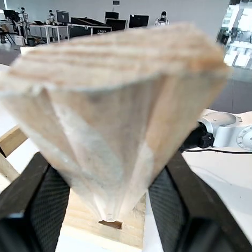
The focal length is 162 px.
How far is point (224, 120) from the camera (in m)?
0.285
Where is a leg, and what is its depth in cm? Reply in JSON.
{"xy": [113, 102], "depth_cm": 4.5}
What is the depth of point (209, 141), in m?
0.287
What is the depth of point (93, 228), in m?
0.234
